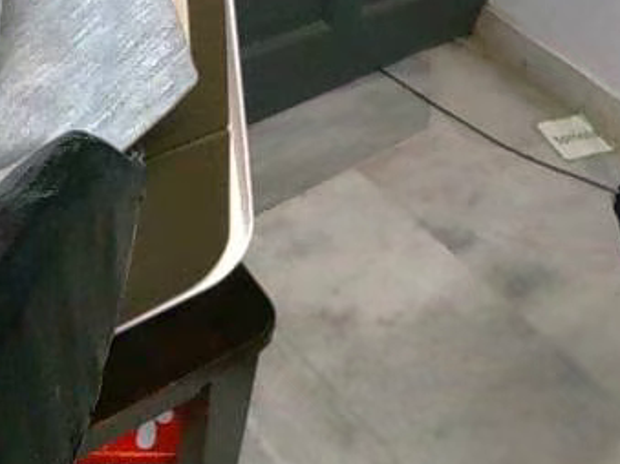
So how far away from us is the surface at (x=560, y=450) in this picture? 36.0 in
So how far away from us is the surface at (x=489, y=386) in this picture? 37.5 in
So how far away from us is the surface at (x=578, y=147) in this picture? 49.5 in
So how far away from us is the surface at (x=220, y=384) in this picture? 20.5 in
